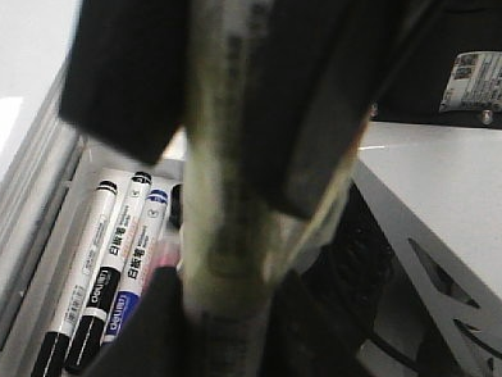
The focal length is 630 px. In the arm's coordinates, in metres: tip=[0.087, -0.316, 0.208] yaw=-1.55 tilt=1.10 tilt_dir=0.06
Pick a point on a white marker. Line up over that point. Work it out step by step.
White marker: at (226, 240)
Going straight down, the gripper lands at: (223, 315)
Error right in the image ≈ 0.002 m
Error up in the image ≈ -0.005 m, ignoring height (the point only appears above the landing spot because of the viewpoint)
Image right, in the arm's axes = (cos(yaw), sin(yaw)) = (cos(-1.55), sin(-1.55)) = (0.021, -1.000)
Image up, in the arm's axes = (-sin(yaw), cos(yaw)) = (1.000, 0.021)
Move = error right × image right + error up × image up = 0.002 × (0.021, -1.000) + (-0.005) × (1.000, 0.021) = (-0.005, -0.002) m
Goal = tip + move = (0.087, -0.316) + (-0.005, -0.002) = (0.082, -0.318) m
Distance to move = √((-0.005)² + (-0.002)²) = 0.005 m
Lined up before moving (within 0.02 m)? 0.005 < 0.02, so yes
